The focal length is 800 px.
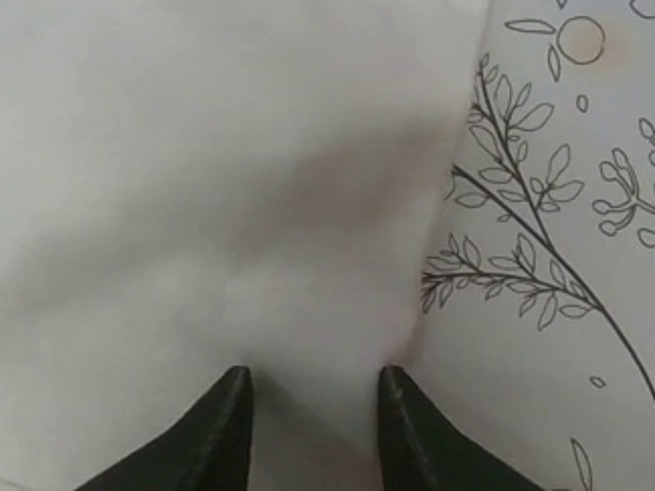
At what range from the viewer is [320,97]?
6.01 inches

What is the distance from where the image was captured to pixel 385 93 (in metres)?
0.152

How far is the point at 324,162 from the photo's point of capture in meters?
0.153

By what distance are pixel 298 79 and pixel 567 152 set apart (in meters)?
0.053

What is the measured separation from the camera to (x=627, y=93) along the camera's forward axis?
15.1cm

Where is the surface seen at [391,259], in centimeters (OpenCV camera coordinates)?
(1.2, 0.3, 15.3)

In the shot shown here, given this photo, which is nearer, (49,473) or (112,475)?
(112,475)

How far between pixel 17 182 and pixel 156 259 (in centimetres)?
3.1

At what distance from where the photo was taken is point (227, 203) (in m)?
0.153

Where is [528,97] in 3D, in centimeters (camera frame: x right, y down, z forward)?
(3.8, -2.8, 15.2)

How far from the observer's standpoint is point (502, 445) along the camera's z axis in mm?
152

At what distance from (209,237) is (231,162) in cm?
1.5

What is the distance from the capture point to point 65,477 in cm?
15.4

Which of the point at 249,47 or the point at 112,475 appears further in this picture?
the point at 249,47

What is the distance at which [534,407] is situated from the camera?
0.498 feet

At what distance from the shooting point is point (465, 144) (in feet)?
0.499

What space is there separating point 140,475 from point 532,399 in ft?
0.284

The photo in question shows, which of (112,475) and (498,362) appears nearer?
(112,475)

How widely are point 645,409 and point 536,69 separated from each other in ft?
0.224

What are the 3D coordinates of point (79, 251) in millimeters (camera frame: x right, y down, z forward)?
(-48, 1, 154)

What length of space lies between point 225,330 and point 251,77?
0.160ft
